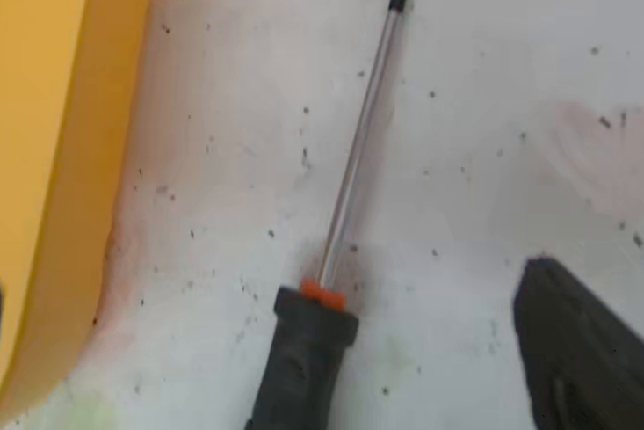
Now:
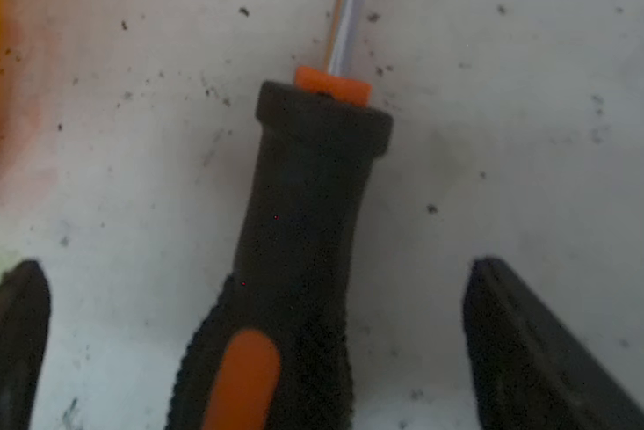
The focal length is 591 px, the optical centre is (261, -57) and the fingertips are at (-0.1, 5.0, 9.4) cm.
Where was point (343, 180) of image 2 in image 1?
[326, 362]
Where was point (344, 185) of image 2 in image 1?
[326, 366]
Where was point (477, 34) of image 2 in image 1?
[418, 268]
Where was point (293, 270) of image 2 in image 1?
[293, 428]
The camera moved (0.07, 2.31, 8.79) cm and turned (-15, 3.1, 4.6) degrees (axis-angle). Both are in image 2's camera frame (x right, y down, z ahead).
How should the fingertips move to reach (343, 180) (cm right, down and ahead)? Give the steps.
In image 1: (326, 362)
Lens distortion: small, but non-square pixels can throw off triangulation
Depth by eye ≈ 10.3 cm
Right of the camera ≈ 1.4 cm
Down from the camera ≈ 3.9 cm
From the fingertips = (right, down, depth) - fingertips = (1.4, 3.9, 10.3) - (-0.1, 5.0, 9.4) = (1.5, -1.1, 0.9) cm
If I closed now, would that point be between the fingertips? maybe
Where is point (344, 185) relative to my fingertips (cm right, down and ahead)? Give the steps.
In image 1: (326, 366)
Lens distortion: small, but non-square pixels can throw off triangulation
Depth by eye ≈ 10.3 cm
Right of the camera ≈ 1.4 cm
Down from the camera ≈ 3.9 cm
From the fingertips = (right, down, depth) - fingertips = (1.4, 3.9, 10.3) - (-0.1, 5.0, 9.4) = (1.5, -1.1, 0.9) cm
If I closed now, would that point be between the fingertips? maybe
